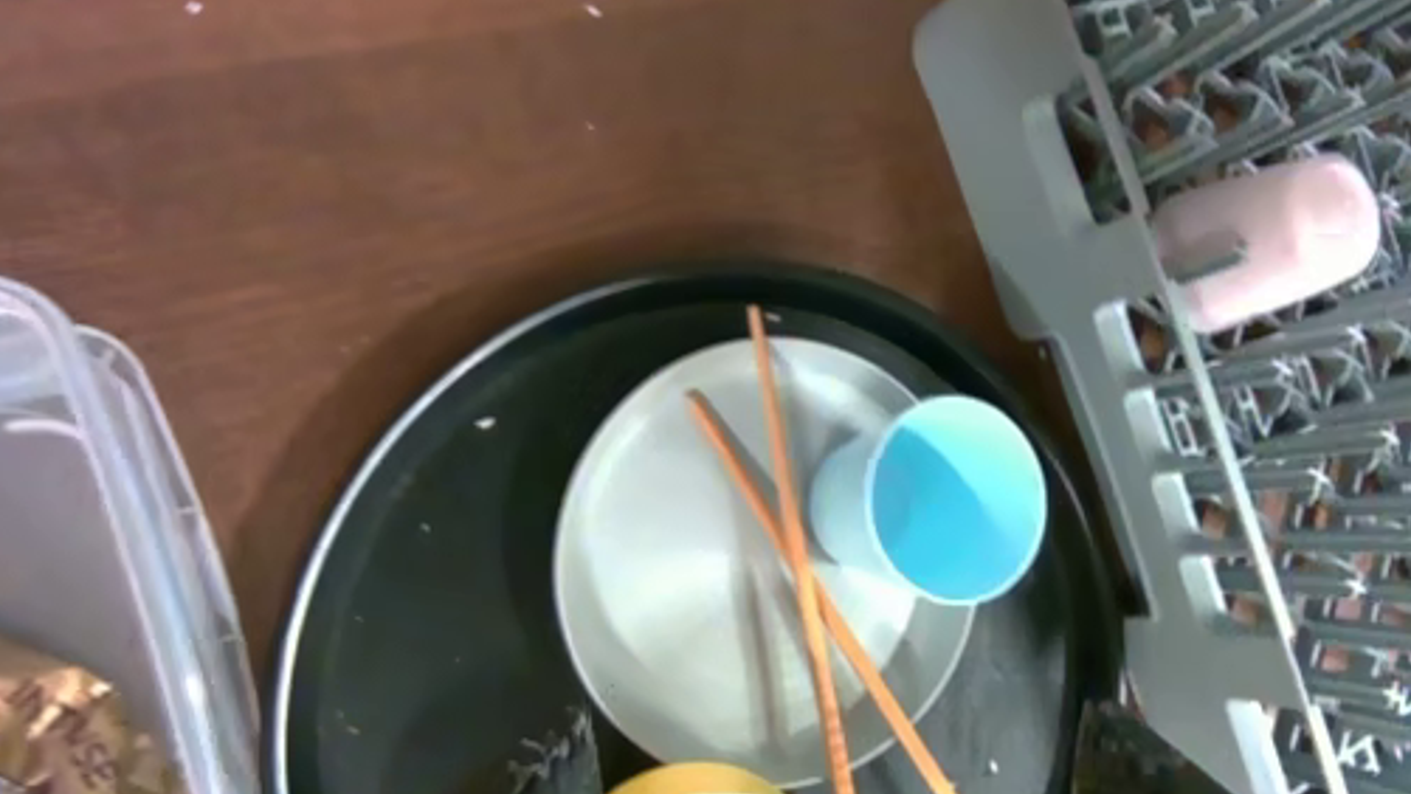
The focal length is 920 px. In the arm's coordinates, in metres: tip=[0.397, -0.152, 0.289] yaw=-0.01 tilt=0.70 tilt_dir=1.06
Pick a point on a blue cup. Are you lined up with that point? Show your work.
Blue cup: pixel (927, 491)
Where the gripper would land if it went straight down: (569, 607)
Error right in the picture ≈ 0.136 m
Error up in the picture ≈ 0.047 m
Picture right, in the arm's axes = (cos(yaw), sin(yaw)) = (cos(-0.01), sin(-0.01)) = (1.000, -0.010)
Picture up, in the arm's axes = (-sin(yaw), cos(yaw)) = (0.010, 1.000)
Move = error right × picture right + error up × picture up = 0.136 × (1.000, -0.010) + 0.047 × (0.010, 1.000) = (0.136, 0.046) m
Target = tip + move = (0.397, -0.152) + (0.136, 0.046) = (0.533, -0.106) m
Length of the move = √(0.136² + 0.046²) = 0.144 m
Lined up (within 0.02 m)? 0.144 ≥ 0.02, so no
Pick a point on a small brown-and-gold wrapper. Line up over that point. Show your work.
Small brown-and-gold wrapper: pixel (38, 725)
Where the gripper would land if it went straight down: (569, 607)
Error right in the picture ≈ -0.158 m
Error up in the picture ≈ -0.035 m
Picture right, in the arm's axes = (cos(yaw), sin(yaw)) = (cos(-0.01), sin(-0.01)) = (1.000, -0.010)
Picture up, in the arm's axes = (-sin(yaw), cos(yaw)) = (0.010, 1.000)
Move = error right × picture right + error up × picture up = -0.158 × (1.000, -0.010) + (-0.035) × (0.010, 1.000) = (-0.158, -0.033) m
Target = tip + move = (0.397, -0.152) + (-0.158, -0.033) = (0.239, -0.185) m
Length of the move = √((-0.158)² + (-0.033)²) = 0.161 m
Already lined up (within 0.02 m)? 0.161 ≥ 0.02, so no
